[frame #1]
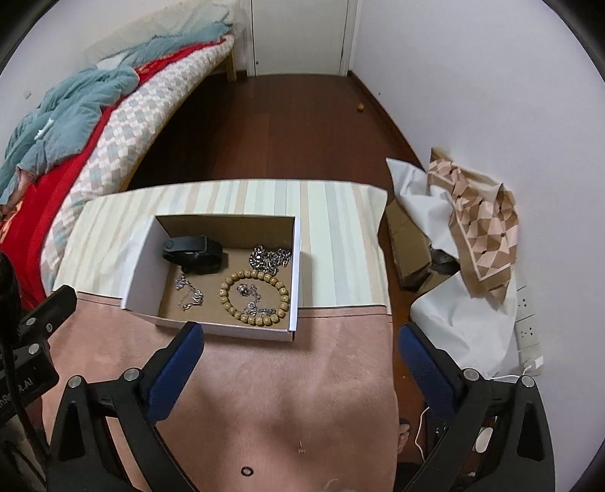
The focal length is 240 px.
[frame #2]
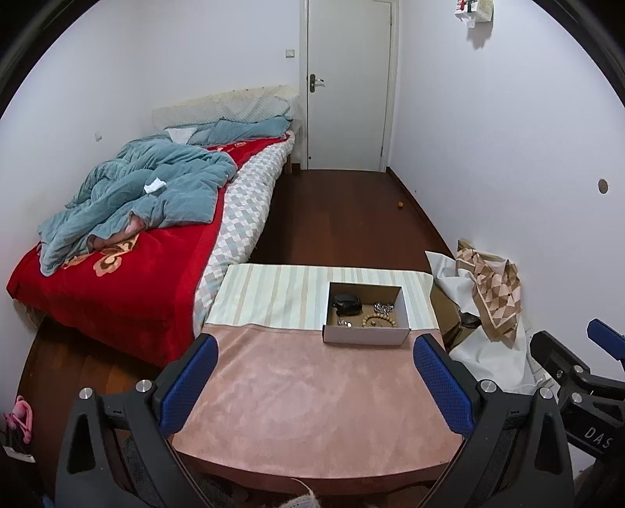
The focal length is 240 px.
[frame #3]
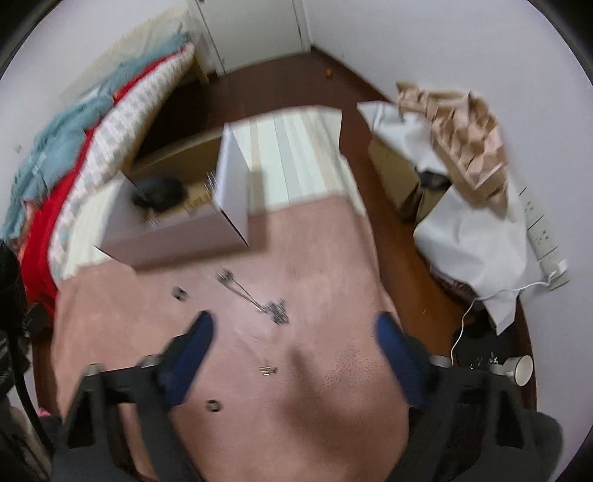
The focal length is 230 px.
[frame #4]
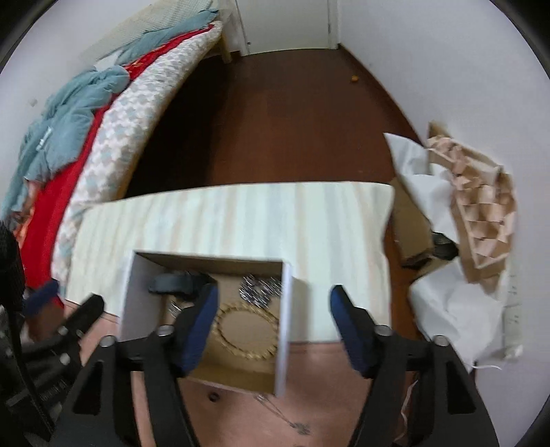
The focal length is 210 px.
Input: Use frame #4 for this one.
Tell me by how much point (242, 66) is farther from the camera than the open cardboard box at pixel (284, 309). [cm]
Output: approx. 124.2 centimetres
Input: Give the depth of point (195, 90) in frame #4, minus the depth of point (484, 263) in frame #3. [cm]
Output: 90.3 centimetres
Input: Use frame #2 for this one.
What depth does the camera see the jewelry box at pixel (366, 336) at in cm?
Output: approx. 48.1 centimetres
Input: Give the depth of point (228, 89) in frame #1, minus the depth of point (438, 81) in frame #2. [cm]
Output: 45.5 centimetres
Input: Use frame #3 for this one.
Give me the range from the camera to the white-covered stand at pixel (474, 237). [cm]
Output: approx. 46.0 centimetres
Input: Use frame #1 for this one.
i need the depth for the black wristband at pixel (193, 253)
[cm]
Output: approx. 25.2 centimetres
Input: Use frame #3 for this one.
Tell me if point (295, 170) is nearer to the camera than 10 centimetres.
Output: no
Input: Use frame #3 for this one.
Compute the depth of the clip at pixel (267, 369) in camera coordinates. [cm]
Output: approx. 18.6 centimetres
